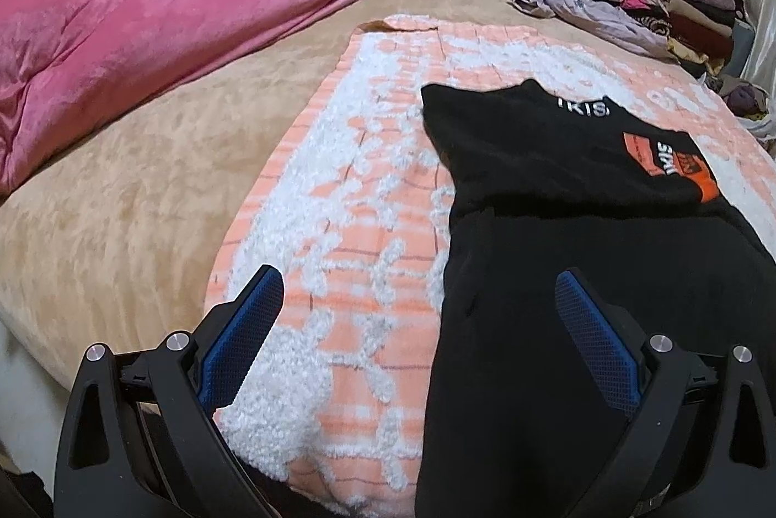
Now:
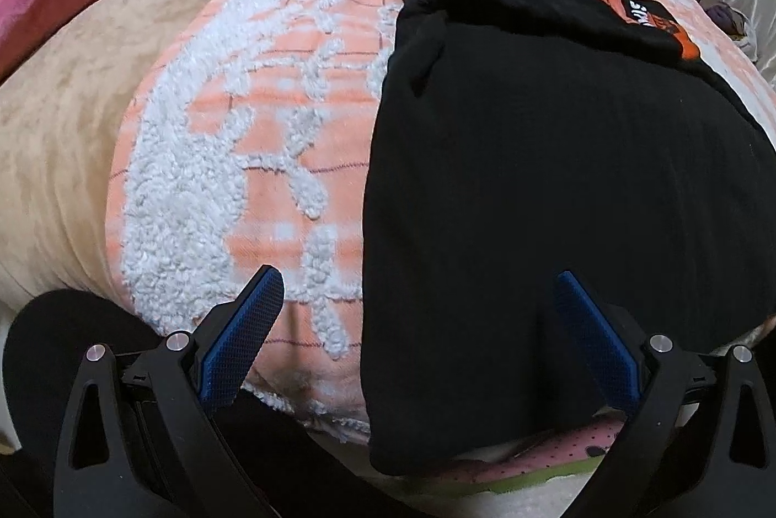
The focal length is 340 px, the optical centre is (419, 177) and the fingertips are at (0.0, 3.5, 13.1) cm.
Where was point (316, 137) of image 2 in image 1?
[386, 341]
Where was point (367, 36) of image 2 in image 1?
[424, 232]
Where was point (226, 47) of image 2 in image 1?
[297, 232]
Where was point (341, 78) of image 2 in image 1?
[405, 286]
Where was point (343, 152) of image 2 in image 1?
[408, 355]
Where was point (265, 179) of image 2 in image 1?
[346, 373]
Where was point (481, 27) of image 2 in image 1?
[521, 219]
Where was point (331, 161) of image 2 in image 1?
[399, 361]
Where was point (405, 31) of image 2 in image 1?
[459, 238]
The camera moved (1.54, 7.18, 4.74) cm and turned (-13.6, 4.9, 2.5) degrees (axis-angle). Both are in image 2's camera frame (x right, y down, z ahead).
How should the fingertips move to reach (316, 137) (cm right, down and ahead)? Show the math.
In image 1: (386, 341)
Lens distortion: too large to triangulate
Depth ≈ 15.4 cm
Right of the camera ≈ -4.9 cm
Down from the camera ≈ -1.8 cm
From the fingertips = (right, down, depth) - fingertips = (-4.9, -1.8, 15.4) - (0.0, 3.5, 13.1) = (-4.9, -5.3, 2.3) cm
Between the fingers? no
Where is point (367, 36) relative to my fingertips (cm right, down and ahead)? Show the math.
In image 1: (424, 232)
Lens distortion: too large to triangulate
Depth ≈ 19.9 cm
Right of the camera ≈ -3.3 cm
Down from the camera ≈ -8.8 cm
From the fingertips = (right, down, depth) - fingertips = (-3.3, -8.8, 19.9) - (0.0, 3.5, 13.1) = (-3.3, -12.3, 6.8) cm
Between the fingers? no
